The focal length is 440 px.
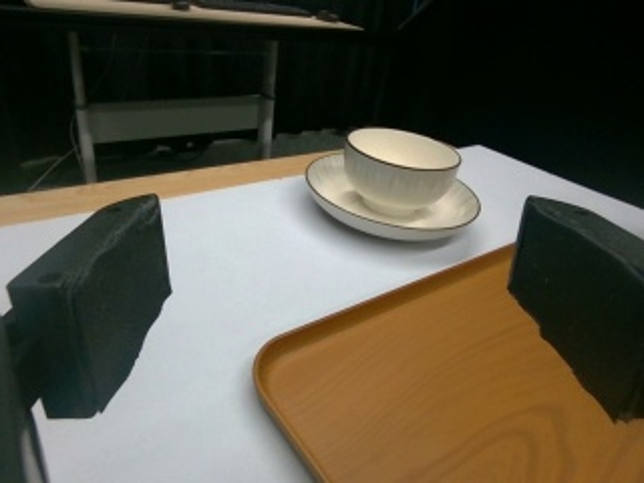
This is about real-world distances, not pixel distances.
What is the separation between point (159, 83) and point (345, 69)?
1.130 metres

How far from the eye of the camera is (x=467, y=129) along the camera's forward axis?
1.159 metres

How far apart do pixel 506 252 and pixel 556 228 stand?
0.346 m

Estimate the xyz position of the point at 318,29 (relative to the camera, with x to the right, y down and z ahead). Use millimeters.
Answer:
(-10, -633, 1293)

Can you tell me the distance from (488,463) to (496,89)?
1.023 m

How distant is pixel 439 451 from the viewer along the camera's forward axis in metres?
0.227

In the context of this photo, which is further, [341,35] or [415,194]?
[341,35]

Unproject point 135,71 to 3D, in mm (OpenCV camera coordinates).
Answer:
(-802, -732, 1838)

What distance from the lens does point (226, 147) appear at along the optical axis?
92.36 inches

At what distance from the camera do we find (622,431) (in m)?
0.256

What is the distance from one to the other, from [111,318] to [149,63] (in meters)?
2.069

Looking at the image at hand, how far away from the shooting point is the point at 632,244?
0.078 metres

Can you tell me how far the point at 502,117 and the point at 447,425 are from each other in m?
0.976

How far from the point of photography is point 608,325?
7.5 cm

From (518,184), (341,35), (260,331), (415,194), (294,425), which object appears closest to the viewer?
(294,425)

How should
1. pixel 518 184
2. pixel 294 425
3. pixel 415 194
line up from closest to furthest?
1. pixel 294 425
2. pixel 415 194
3. pixel 518 184

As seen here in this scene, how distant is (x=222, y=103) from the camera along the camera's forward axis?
5.860 feet

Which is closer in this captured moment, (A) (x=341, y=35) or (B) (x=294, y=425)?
(B) (x=294, y=425)

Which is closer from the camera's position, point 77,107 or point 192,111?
point 77,107

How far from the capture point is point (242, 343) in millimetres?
276

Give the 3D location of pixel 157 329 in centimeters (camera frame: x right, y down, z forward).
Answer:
(-10.5, 5.6, 27.5)

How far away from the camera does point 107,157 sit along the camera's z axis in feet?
6.661

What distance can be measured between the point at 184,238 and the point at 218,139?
2.155 metres
